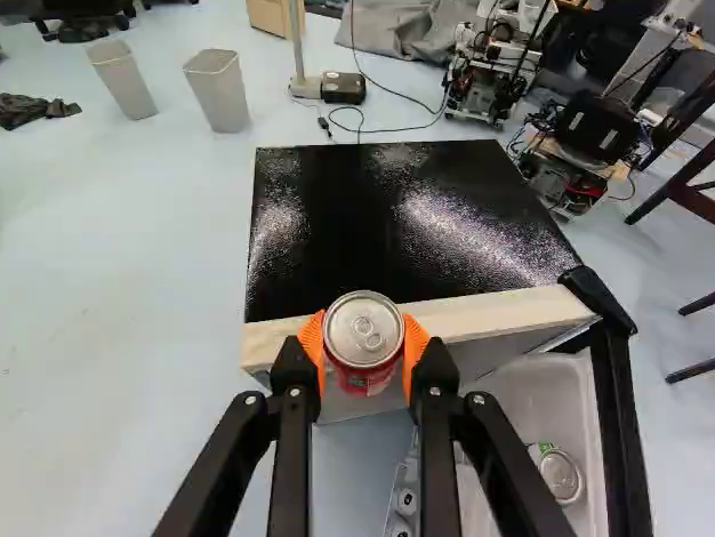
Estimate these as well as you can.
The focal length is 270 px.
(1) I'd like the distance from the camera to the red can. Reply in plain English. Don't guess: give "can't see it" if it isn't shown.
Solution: 181 millimetres, roughly.
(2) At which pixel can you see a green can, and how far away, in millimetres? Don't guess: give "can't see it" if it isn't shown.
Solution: x=557, y=472, 283 millimetres
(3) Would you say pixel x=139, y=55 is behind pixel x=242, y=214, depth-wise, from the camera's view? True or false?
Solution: True.
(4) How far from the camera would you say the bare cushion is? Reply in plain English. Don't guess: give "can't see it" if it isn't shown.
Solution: can't see it
